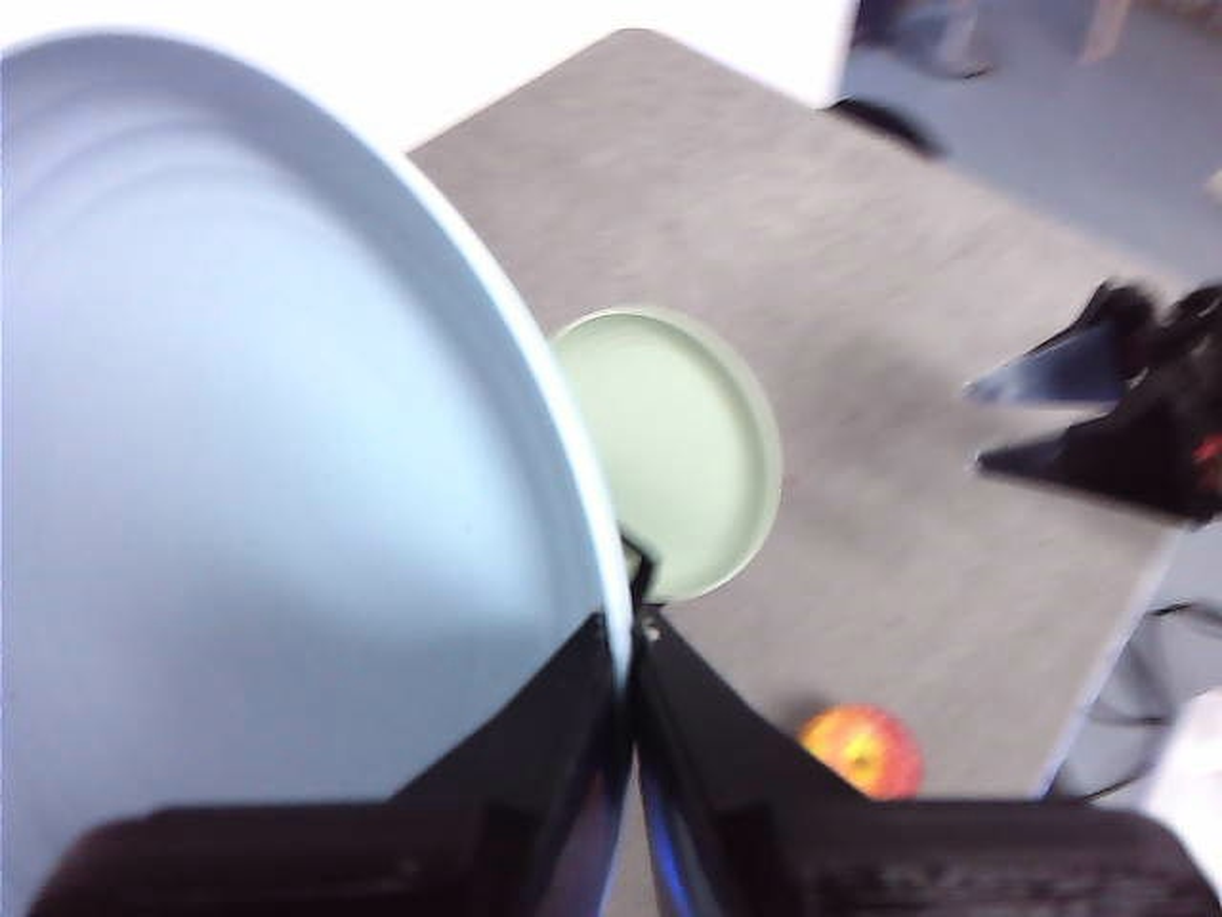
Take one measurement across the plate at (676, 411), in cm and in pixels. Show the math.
Actual size ≈ 18.1 cm
Edge pixels: (636, 308), (734, 571)
Apparent size = √((734 − 636)² + (571 − 308)²) = 281 px
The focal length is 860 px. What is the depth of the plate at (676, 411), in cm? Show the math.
Distance = focal length × actual size / apparent size = 860 × 18.1 / 281 = 55.4 cm
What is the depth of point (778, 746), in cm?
8.9
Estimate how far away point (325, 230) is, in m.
0.157
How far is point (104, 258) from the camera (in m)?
0.173
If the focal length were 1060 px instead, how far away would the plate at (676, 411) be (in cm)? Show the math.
Distance = focal length × actual size / apparent size = 1060 × 18.1 / 281 = 68.3 cm
